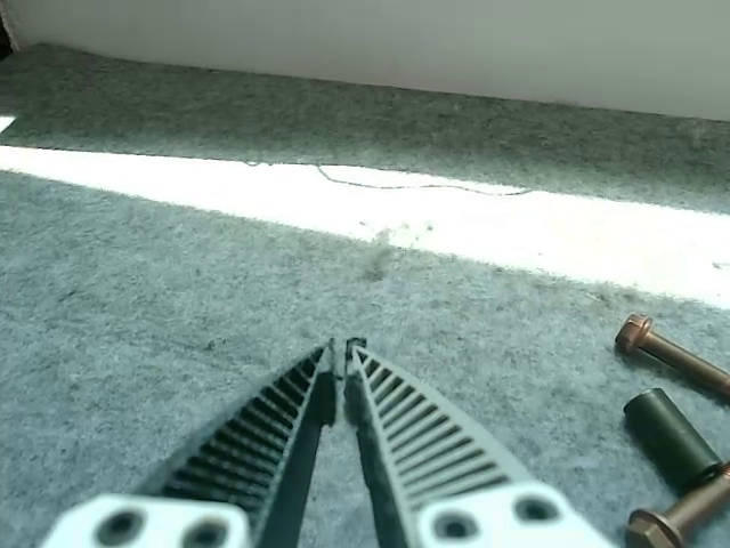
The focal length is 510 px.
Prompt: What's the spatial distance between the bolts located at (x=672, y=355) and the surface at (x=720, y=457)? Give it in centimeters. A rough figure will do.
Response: Straight line: 5 cm.

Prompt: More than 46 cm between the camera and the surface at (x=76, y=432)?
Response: nope

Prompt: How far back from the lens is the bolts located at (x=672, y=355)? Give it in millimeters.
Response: 233 mm or so.

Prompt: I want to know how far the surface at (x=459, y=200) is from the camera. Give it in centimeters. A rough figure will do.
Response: Estimated at 33 cm.

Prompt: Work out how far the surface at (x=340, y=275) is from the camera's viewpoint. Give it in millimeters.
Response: Somewhere near 284 mm.

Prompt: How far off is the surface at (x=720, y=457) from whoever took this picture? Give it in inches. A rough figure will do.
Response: Approximately 8 in.

